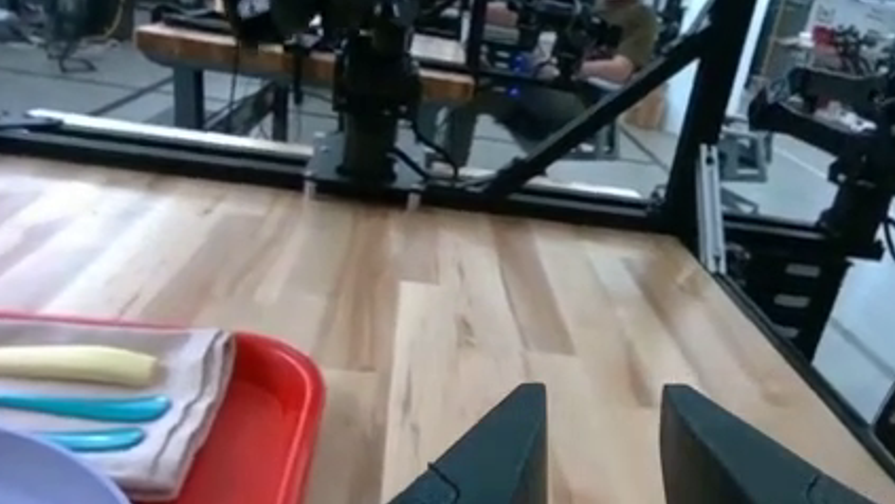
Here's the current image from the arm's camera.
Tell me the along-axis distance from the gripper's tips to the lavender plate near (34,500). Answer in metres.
0.129 metres

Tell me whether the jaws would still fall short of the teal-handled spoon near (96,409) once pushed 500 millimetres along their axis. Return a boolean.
false

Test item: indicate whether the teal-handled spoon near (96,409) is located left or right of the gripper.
left

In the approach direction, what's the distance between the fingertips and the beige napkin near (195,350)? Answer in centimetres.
25.6 centimetres

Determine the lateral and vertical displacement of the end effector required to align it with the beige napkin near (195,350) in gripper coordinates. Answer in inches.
8.3 inches to the left / 4.0 inches down

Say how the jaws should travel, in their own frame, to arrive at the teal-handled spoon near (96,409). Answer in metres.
0.241 metres to the left / 0.113 metres down / 0.208 metres forward

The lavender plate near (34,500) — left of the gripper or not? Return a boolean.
true

